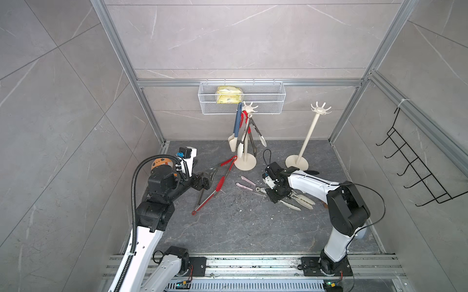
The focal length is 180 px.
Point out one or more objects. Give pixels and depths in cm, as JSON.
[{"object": "white wire mesh basket", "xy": [224, 97], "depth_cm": 87.3}, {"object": "yellow packet in basket", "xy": [223, 89], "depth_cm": 85.6}]
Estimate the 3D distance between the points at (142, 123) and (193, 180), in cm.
68.1
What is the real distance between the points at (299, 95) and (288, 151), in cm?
35.4
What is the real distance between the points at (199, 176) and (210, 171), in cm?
4.0
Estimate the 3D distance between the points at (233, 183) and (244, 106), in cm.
43.9
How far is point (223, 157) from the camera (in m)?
1.141
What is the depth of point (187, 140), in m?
1.246
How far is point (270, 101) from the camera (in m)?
0.900
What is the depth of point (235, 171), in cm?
106.8
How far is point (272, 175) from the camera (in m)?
0.779
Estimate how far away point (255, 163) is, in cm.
110.0
